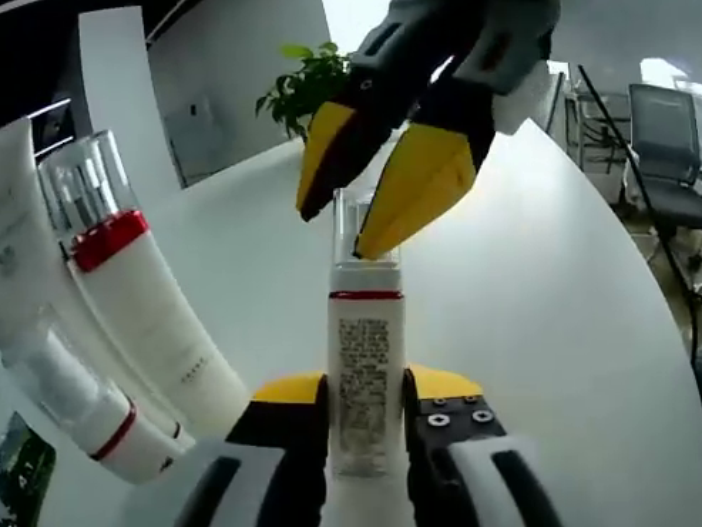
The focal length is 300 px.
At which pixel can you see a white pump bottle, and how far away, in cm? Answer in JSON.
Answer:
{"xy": [362, 341], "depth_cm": 9.4}

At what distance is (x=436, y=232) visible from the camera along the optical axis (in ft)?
0.955

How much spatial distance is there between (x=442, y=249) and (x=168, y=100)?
3779 millimetres

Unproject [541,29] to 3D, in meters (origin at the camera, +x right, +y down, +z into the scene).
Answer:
(0.072, -0.086, 0.070)

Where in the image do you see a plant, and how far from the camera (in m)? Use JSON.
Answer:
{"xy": [309, 77], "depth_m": 0.703}

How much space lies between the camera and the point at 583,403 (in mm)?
106

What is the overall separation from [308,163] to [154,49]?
4.272 meters

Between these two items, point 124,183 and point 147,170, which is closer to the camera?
point 124,183

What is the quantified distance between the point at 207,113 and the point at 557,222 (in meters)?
3.285

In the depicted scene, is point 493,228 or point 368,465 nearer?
point 368,465

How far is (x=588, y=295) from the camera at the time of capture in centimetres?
16.2

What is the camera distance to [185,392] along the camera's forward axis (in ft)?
0.395

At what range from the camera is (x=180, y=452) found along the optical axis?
84 mm

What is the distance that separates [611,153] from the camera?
1271mm

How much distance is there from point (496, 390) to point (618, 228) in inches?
8.76

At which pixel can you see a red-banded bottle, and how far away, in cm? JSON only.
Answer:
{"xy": [124, 275], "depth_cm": 9.4}

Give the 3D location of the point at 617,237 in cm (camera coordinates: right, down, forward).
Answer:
(24.8, -1.7, 19.8)

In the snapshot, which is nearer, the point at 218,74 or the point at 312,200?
the point at 312,200

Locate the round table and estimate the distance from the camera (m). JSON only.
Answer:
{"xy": [573, 319], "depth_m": 0.153}

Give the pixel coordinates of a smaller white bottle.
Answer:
(96, 419)

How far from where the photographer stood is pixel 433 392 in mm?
87

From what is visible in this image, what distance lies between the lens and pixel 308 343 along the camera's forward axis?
0.659ft
